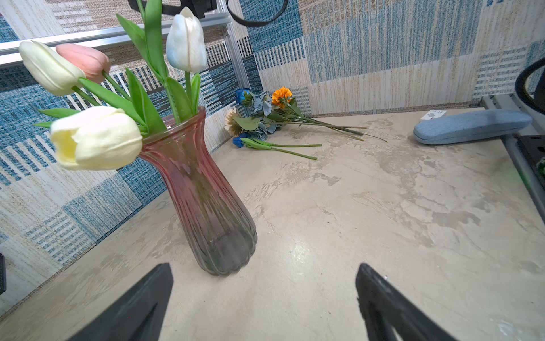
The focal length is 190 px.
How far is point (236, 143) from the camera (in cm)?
66.2
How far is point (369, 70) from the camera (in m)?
0.571
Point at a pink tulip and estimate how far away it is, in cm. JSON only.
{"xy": [88, 58], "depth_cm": 19.7}
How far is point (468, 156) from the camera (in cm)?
33.3
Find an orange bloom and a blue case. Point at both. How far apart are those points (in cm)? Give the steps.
Orange bloom: pixel (282, 93), depth ~ 64.1 cm
Blue case: pixel (479, 124), depth ~ 34.2 cm
Difference in the image plane ~ 35.8 cm
Depth difference = 64.1 - 34.2 = 29.9 cm
Straight-line distance = sqrt(difference in the image plane**2 + depth difference**2) = sqrt(35.8**2 + 29.9**2) = 46.6 cm
